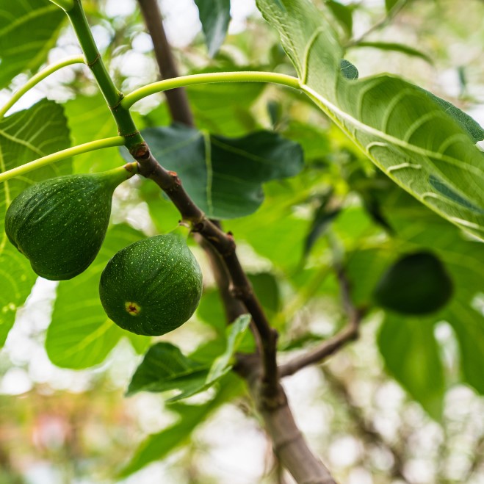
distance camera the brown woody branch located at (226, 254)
about 40.0 cm
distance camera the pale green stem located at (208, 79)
about 34.7 cm
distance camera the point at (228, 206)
about 47.7 cm
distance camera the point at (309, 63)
about 34.8 cm
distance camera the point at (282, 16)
about 34.7 cm
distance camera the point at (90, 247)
about 36.5 cm
